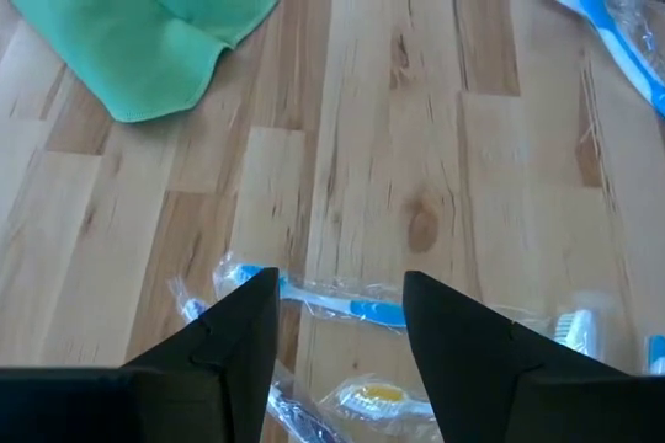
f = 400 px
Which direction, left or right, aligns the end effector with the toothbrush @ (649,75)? Right
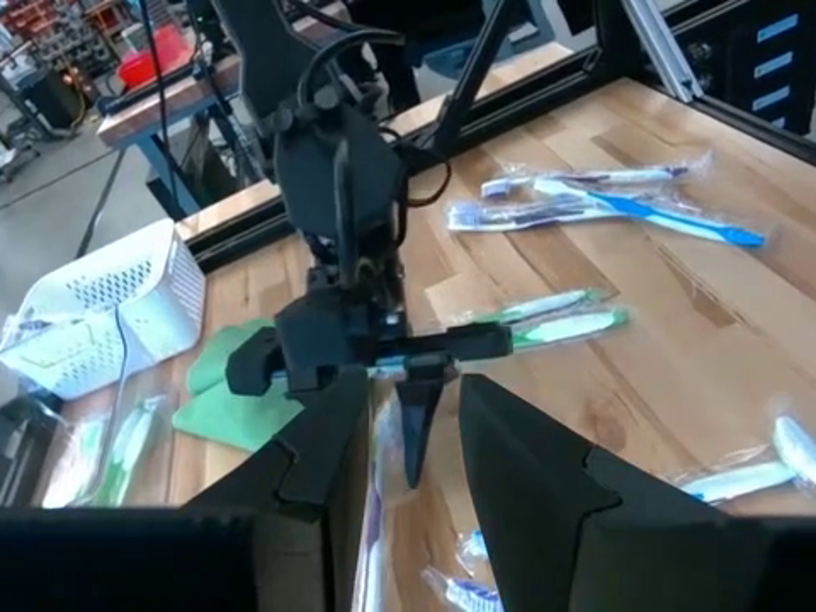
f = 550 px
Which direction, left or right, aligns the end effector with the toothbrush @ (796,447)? Right
